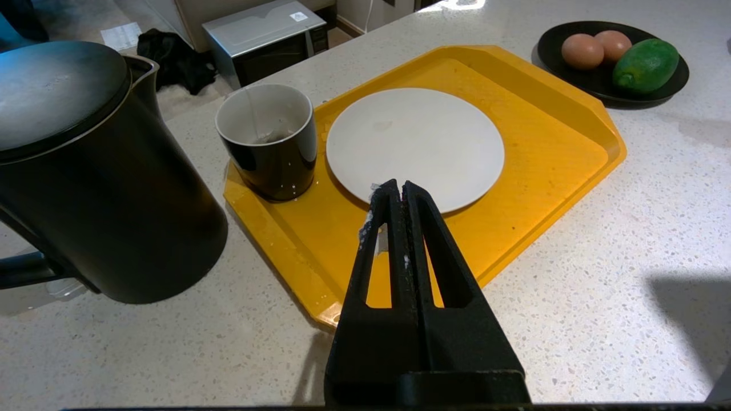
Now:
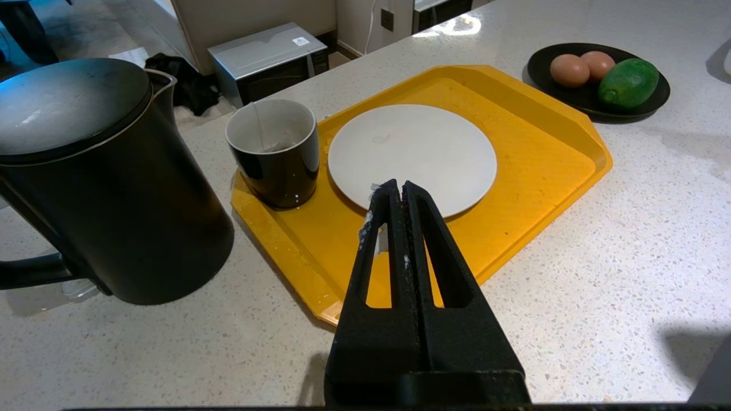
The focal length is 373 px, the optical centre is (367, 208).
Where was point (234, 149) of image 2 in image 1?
[225, 140]
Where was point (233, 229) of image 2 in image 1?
[227, 223]
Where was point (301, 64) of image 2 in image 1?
[299, 40]
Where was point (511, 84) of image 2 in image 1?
[520, 66]
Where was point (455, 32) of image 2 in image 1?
[459, 6]
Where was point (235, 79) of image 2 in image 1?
[231, 56]
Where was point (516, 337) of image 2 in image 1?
[522, 339]
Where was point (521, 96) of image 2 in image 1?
[530, 79]
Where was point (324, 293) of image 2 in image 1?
[322, 293]
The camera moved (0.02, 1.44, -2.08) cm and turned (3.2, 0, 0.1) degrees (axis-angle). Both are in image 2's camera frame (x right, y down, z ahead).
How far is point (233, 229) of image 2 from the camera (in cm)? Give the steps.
Same point in image 1: (227, 223)
Lens distortion: small
With the camera's turn undone = (227, 223) rotated by (-3.2, 0, -0.1) degrees = (227, 244)
Parallax in y = 244 − 229 = 15 px
Pixels from centre = 244 − 208 = 36 px
Depth = (focal length × move down − pixels from centre × move ahead) / parallax = (373 × 1.44 − 36 × (-2.08)) / 15 = (537.12 − (-74.88)) / 15 = 612 / 15 = 40.8 cm
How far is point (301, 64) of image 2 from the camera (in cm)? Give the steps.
Same point in image 1: (299, 40)
Lens distortion: small
With the camera's turn undone = (299, 40) rotated by (-3.2, 0, -0.1) degrees = (300, 65)
Parallax in x = 300 − 301 = -1 px, too small to triangulate
Depth ≈ 177.5 cm
